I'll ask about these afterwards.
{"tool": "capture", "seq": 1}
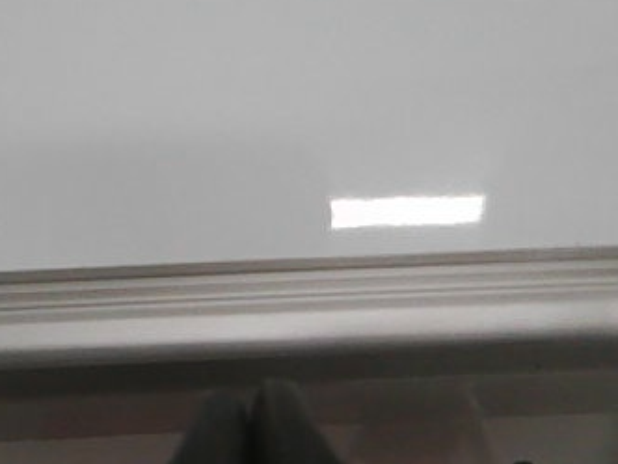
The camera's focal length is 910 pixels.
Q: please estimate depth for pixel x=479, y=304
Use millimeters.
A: Roughly 205 millimeters.
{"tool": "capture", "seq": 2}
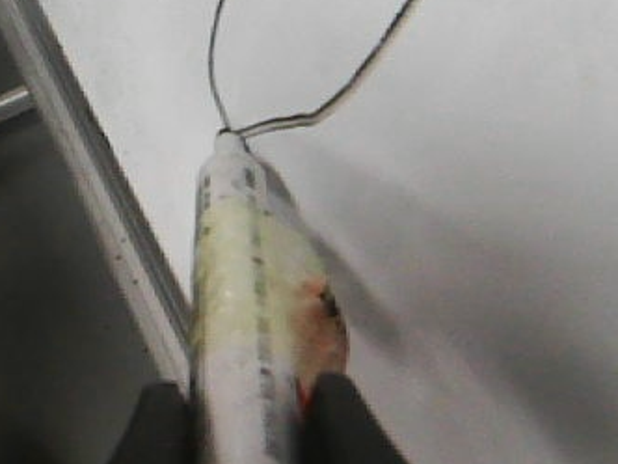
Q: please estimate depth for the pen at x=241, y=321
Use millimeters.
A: Roughly 114 millimeters.
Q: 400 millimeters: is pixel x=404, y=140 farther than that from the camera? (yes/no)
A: No.
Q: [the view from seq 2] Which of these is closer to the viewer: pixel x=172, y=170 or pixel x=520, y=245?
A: Pixel x=520, y=245.
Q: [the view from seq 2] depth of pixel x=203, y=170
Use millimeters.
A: Roughly 166 millimeters.
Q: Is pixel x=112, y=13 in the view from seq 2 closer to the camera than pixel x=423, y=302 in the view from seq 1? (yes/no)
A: No.
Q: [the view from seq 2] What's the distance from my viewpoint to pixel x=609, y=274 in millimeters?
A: Roughly 146 millimeters.
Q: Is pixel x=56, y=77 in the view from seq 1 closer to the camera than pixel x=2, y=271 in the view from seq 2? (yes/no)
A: Yes.
